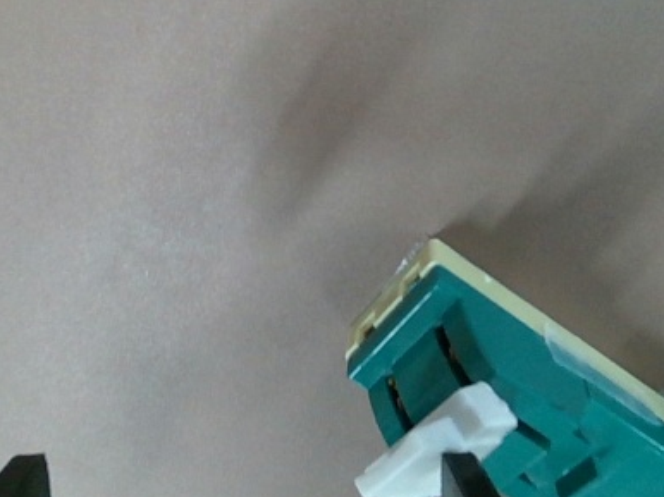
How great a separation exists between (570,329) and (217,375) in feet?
0.39

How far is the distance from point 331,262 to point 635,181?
0.294ft

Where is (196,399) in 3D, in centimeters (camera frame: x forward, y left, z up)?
(24.2, 4.9, -5.5)

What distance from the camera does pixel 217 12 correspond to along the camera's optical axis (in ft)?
0.59

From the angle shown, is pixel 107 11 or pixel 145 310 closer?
pixel 107 11

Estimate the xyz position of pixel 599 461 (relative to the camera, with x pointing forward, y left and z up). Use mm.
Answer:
(191, -74, -59)

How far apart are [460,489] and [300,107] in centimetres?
10.8

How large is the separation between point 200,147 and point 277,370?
8.3 cm

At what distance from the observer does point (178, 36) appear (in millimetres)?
183

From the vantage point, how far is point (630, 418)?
0.19 metres

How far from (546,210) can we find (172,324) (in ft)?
0.41

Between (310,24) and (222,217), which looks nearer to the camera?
(310,24)

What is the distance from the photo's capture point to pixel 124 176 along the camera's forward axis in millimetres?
205

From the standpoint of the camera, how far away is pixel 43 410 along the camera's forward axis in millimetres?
255

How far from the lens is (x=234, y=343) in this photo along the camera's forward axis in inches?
9.00

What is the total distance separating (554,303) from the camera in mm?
208

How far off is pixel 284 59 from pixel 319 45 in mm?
10

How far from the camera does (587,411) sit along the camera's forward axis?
186 mm

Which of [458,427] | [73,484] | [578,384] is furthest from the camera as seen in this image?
[73,484]

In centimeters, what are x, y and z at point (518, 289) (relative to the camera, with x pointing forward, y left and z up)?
(20.7, -5.6, -1.2)

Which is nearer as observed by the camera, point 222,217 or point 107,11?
point 107,11

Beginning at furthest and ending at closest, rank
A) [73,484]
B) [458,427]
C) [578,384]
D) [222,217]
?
1. [73,484]
2. [222,217]
3. [578,384]
4. [458,427]

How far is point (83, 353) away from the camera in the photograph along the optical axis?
0.24 meters
